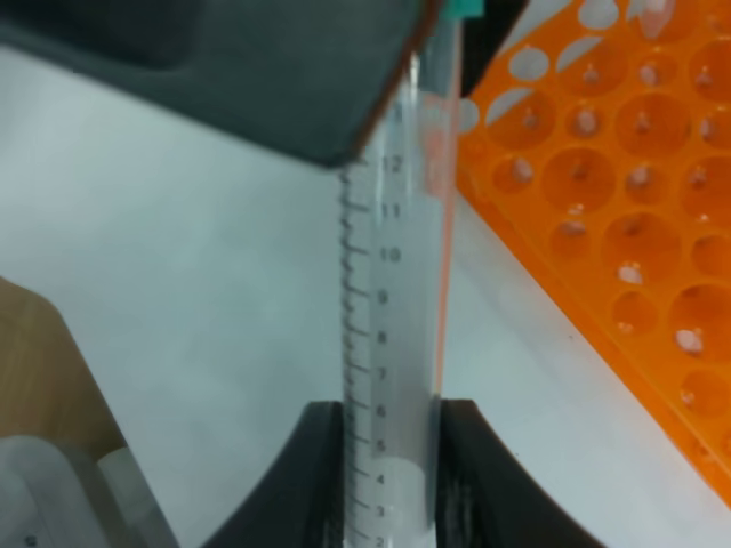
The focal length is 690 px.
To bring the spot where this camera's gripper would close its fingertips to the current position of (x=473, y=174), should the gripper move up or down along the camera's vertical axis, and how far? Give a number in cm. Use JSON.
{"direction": "up", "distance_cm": 6.8}

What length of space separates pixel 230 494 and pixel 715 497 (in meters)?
0.220

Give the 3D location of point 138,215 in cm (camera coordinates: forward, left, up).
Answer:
(31.9, 10.3, 2.9)

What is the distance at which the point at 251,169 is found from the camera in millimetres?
309

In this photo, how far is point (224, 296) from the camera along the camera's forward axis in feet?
0.986

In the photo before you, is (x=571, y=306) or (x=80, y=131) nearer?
(x=571, y=306)

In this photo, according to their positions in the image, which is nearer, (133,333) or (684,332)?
(684,332)

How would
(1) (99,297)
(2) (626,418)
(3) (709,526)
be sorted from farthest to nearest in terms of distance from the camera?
(1) (99,297) → (2) (626,418) → (3) (709,526)

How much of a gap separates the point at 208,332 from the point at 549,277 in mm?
145

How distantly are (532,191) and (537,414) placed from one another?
9.4 cm

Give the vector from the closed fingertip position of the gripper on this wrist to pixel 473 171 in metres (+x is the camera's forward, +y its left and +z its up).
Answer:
(0.129, -0.035, 0.069)

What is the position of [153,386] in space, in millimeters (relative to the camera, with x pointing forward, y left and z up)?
(298, 90, -46)

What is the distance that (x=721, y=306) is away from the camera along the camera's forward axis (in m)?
0.229

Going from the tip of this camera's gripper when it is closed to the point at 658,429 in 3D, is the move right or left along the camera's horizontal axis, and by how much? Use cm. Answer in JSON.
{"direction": "right", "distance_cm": 4.1}

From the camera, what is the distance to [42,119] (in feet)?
1.117

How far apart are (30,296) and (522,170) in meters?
0.233

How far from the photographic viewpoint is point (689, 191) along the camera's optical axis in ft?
0.787

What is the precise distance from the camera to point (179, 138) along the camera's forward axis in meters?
0.321

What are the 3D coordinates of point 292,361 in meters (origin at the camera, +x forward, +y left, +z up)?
(0.289, 0.029, -0.035)

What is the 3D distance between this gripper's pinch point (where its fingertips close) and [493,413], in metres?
0.170

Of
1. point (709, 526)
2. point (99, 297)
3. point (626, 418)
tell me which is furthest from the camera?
point (99, 297)

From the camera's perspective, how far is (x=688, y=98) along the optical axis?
0.779 feet

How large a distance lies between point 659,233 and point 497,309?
7.4cm

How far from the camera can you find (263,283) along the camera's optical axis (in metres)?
0.298

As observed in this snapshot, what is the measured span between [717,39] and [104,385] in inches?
10.81

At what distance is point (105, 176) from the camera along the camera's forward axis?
32.7 centimetres
